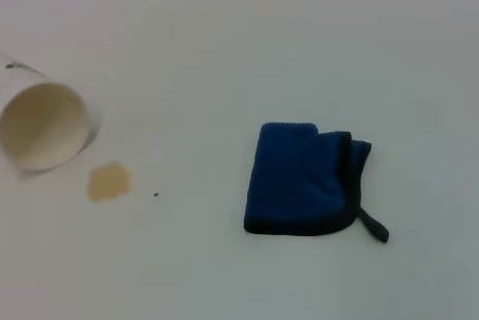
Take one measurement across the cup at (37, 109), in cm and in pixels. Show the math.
Real span ≈ 9.5 cm
Edges: (37, 71), (37, 170)
Apparent span = 170 − 71 = 99 px
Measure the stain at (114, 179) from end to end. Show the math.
Real span ≈ 3.8 cm
Edges: (89, 183), (129, 177)
Apparent span = √((129 − 89)² + (183 − 177)²) = 40 px
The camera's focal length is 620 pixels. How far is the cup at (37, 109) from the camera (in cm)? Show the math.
Distance = focal length × real span ÷ apparent span = 620 × 9.5 ÷ 99 = 59.5 cm
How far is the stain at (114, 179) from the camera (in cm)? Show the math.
Distance = focal length × real span ÷ apparent span = 620 × 3.8 ÷ 40 = 58.9 cm
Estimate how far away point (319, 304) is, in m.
0.520
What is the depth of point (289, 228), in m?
0.556
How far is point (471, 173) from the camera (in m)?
0.589
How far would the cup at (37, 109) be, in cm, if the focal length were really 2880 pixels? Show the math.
Distance = focal length × real span ÷ apparent span = 2880 × 9.5 ÷ 99 = 276.4 cm
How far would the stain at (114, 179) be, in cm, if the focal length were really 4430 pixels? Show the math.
Distance = focal length × real span ÷ apparent span = 4430 × 3.8 ÷ 40 = 420.9 cm
